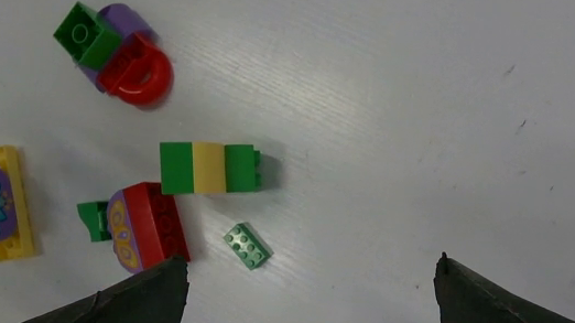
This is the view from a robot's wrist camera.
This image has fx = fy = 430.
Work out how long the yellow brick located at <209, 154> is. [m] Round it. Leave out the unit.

0.03

